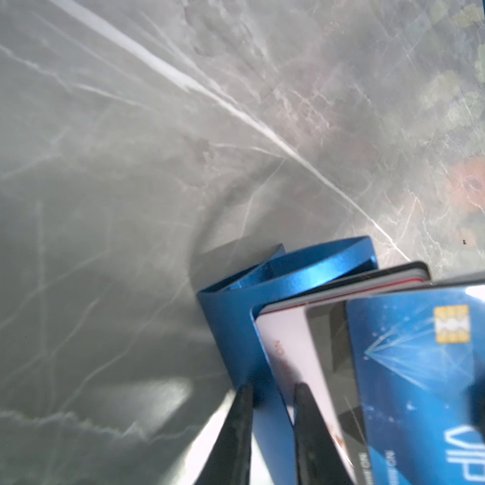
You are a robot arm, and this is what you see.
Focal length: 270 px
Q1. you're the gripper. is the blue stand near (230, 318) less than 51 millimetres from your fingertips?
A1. yes

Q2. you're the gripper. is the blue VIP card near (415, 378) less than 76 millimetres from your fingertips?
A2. yes

